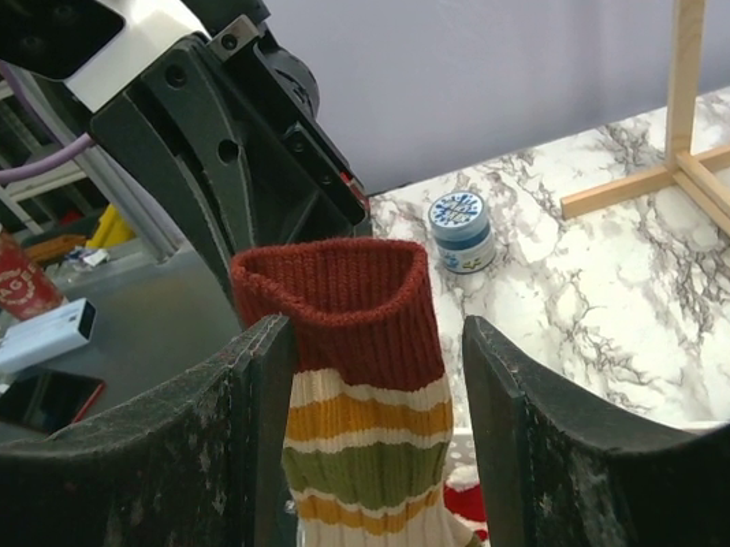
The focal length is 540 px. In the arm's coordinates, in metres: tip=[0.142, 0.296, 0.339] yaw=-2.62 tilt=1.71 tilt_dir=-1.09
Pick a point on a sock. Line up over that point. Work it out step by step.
Sock: pixel (369, 431)
Spot straight below the gripper: (375, 328)
Gap right in the image: about -0.015 m
Gap up in the image: about -0.005 m
Image right, in the arm's axes = (cos(yaw), sin(yaw)) = (cos(-2.62), sin(-2.62)) = (-0.867, -0.498)
Image up, in the arm's axes = (-sin(yaw), cos(yaw)) = (0.498, -0.867)
Move = gap right * image right + gap up * image up = -0.015 * (-0.867, -0.498) + (-0.005) * (0.498, -0.867) = (0.011, 0.012) m
New position = tip + move = (0.142, 0.296) + (0.011, 0.012) = (0.153, 0.308) m
Distance to move = sqrt(0.011^2 + 0.012^2) = 0.016 m
Lined up before moving (within 0.02 m)? 0.016 < 0.02, so yes
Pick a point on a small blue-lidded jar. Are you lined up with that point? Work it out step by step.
Small blue-lidded jar: pixel (461, 226)
Spot straight below the gripper: (375, 328)
Gap right in the image: about 0.010 m
Gap up in the image: about 0.352 m
Image right, in the arm's axes = (cos(yaw), sin(yaw)) = (cos(-2.62), sin(-2.62)) = (-0.867, -0.498)
Image up, in the arm's axes = (-sin(yaw), cos(yaw)) = (0.498, -0.867)
Move = gap right * image right + gap up * image up = 0.010 * (-0.867, -0.498) + 0.352 * (0.498, -0.867) = (0.167, -0.310) m
New position = tip + move = (0.142, 0.296) + (0.167, -0.310) = (0.309, -0.014) m
Distance to move = sqrt(0.167^2 + (-0.310)^2) = 0.352 m
Lined up (within 0.02 m)? 0.352 >= 0.02, so no
